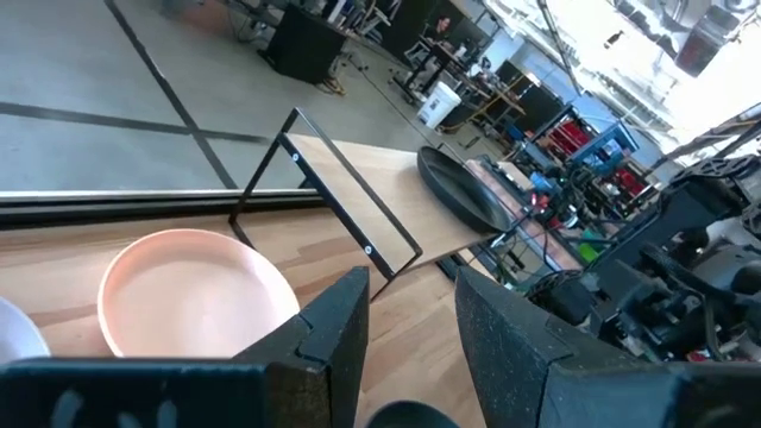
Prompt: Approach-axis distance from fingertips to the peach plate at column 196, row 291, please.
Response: 237 millimetres.

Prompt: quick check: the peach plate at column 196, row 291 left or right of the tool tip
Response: Left.

